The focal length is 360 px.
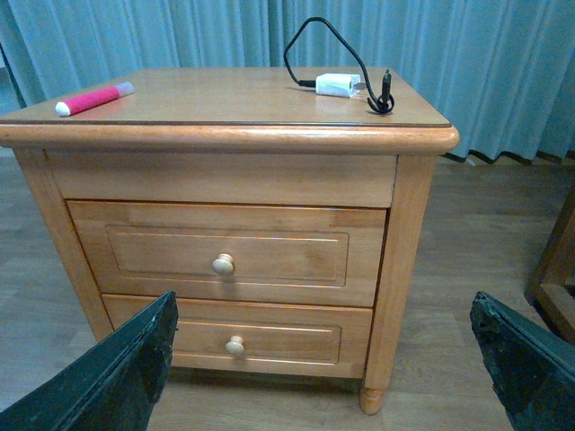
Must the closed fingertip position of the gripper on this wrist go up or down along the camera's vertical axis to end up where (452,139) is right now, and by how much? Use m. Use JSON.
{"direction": "up", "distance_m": 0.096}

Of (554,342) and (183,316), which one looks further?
(183,316)

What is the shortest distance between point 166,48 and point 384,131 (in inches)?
51.41

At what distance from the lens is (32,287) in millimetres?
882

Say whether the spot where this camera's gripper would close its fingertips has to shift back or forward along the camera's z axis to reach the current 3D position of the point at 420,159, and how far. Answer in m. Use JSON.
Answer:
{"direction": "forward", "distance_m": 0.247}

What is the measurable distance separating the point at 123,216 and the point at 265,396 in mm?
404

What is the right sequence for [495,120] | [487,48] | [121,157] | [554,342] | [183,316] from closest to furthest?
1. [554,342]
2. [121,157]
3. [183,316]
4. [487,48]
5. [495,120]

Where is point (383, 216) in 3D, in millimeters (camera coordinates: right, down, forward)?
(103, -3, 387)

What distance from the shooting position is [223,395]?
0.627 meters

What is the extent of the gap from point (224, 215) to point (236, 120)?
0.111 meters

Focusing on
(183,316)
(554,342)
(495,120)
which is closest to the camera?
(554,342)

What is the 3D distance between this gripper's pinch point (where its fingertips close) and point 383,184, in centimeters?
28.6

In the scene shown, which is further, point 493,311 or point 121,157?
point 121,157

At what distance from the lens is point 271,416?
0.594m

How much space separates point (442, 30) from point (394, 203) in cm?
122.9

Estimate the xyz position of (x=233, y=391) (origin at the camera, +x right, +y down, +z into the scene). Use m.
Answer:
(-0.098, 0.305, 0.634)

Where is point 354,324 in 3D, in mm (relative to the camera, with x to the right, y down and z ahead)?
(88, 139, 474)

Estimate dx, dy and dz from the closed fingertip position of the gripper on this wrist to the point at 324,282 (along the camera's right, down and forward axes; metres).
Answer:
(0.038, 0.055, 0.343)

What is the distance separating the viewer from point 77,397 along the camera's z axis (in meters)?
0.061

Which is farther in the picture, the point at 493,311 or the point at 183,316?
the point at 183,316

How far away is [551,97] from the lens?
1373 millimetres

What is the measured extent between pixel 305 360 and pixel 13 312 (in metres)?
0.718

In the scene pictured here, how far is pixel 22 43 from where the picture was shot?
1385 mm

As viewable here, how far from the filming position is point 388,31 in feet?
4.311

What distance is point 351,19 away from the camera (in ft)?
4.278

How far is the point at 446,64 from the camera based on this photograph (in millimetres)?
1352

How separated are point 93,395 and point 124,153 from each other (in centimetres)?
35.7
